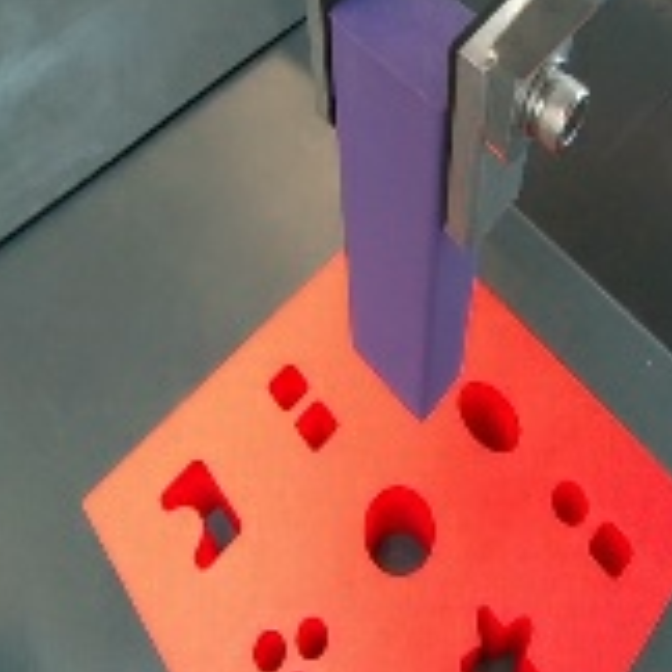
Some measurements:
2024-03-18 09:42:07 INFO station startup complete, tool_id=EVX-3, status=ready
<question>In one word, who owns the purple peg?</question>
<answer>Unknown</answer>
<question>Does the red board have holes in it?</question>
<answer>Yes, several holes</answer>
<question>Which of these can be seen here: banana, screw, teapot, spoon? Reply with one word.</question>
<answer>Screw</answer>
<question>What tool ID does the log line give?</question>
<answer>The log line gives the tool ID as EVX-3.</answer>
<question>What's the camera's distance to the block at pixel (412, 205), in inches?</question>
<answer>5.6 inches</answer>
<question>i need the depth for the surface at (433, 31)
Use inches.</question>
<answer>4.9 inches</answer>
